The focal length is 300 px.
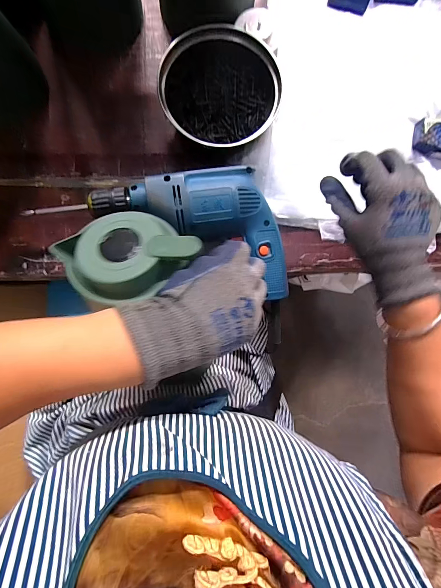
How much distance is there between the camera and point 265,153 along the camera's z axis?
399 mm

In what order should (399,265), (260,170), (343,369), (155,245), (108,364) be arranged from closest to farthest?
1. (108,364)
2. (155,245)
3. (399,265)
4. (260,170)
5. (343,369)

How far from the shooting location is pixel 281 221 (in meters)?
0.423

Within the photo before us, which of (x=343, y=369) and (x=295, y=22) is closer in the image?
(x=295, y=22)

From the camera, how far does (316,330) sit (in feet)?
3.836

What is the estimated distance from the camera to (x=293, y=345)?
1186mm

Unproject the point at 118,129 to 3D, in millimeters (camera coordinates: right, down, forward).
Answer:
(-144, -232, 422)

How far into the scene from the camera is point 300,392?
115.1 cm

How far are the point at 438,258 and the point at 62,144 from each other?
558mm

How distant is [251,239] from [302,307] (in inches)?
34.05

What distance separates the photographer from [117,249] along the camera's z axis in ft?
0.807

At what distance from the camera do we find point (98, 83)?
0.421 metres

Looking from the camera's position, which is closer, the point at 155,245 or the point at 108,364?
the point at 108,364

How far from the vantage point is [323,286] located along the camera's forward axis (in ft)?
2.176

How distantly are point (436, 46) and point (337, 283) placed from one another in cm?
41.2

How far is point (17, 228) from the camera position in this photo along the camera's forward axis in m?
0.409

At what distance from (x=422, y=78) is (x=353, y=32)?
12.2 cm

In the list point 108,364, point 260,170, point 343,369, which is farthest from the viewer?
point 343,369

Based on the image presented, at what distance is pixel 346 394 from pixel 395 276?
94.0 centimetres

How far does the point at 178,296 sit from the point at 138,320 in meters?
0.036

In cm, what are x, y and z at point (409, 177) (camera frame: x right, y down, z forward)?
(18.0, -11.1, 28.5)

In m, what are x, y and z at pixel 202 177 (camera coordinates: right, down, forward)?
(-0.022, -0.140, 0.360)

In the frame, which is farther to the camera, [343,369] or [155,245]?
[343,369]
